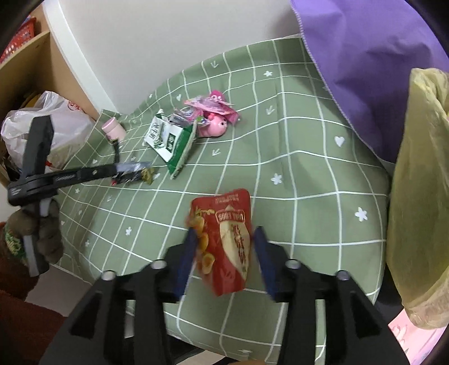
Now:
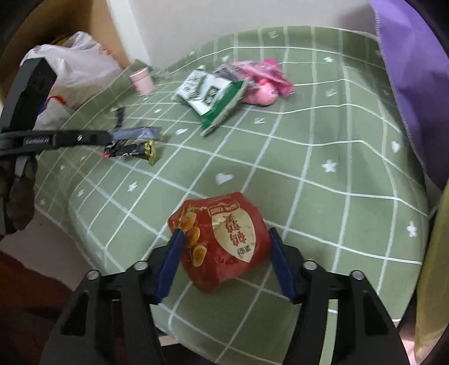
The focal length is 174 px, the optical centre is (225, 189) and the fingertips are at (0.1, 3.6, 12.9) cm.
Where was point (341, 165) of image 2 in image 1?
[286, 176]
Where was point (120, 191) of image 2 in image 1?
[119, 236]
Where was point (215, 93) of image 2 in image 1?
[173, 140]
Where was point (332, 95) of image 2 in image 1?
[271, 112]
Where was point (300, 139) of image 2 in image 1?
[250, 161]
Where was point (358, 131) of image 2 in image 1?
[293, 143]
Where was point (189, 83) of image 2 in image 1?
[152, 130]
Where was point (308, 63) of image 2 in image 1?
[249, 84]
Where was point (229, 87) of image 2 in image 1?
[182, 133]
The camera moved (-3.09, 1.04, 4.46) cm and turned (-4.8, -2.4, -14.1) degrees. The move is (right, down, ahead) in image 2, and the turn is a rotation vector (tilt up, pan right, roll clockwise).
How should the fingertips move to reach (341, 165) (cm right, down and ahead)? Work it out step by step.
Same point in image 1: (286, 176)
Lens distortion: too large to triangulate
Depth by eye ≈ 13.6 cm
Right of the camera ≈ 11.0 cm
Down from the camera ≈ -2.2 cm
From the fingertips = (right, down, depth) - fingertips = (11.0, -2.2, 13.6) - (0.1, 3.6, 12.9) = (10.9, -5.8, 0.7) cm
Between the fingers? no
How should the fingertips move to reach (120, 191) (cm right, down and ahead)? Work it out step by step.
Same point in image 1: (119, 236)
Lens distortion: too large to triangulate
Depth by eye ≈ 19.5 cm
Right of the camera ≈ -13.6 cm
Down from the camera ≈ 0.3 cm
From the fingertips = (right, down, depth) - fingertips = (-13.6, 0.3, 19.5) - (0.1, 3.6, 12.9) = (-13.7, -3.3, 6.6) cm
Between the fingers? no
